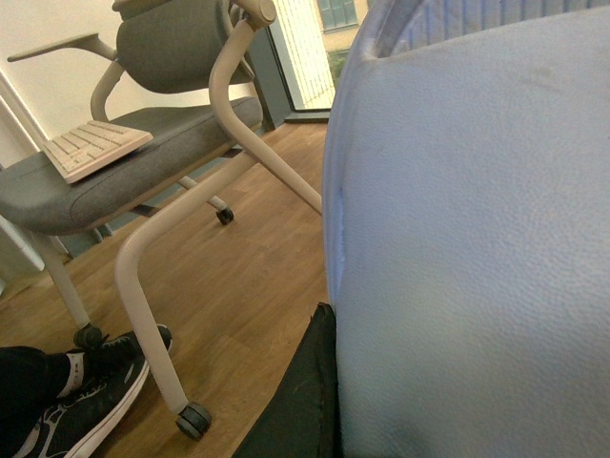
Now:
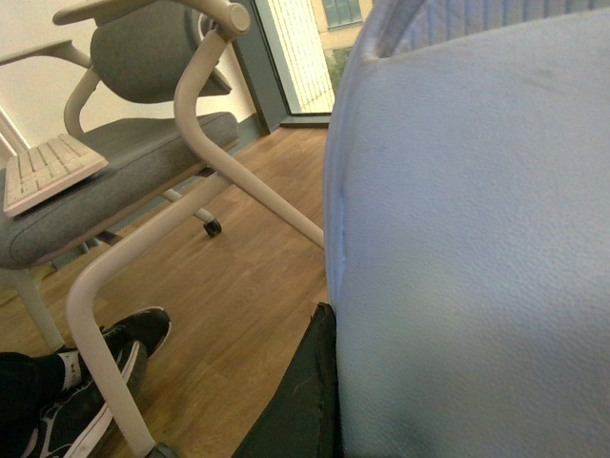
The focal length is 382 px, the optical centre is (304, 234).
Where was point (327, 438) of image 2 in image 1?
on the gripper
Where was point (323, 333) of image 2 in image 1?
on the gripper
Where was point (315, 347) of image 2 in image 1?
on the gripper
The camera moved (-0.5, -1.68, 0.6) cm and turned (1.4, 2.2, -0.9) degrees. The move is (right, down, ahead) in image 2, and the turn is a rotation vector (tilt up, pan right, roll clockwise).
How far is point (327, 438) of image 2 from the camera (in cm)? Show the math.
Match in image 1: it moves with the camera, so can't triangulate
Depth ≈ 5.9 cm
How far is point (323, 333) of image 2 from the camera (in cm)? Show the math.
Match in image 1: it moves with the camera, so can't triangulate
Depth ≈ 7.6 cm
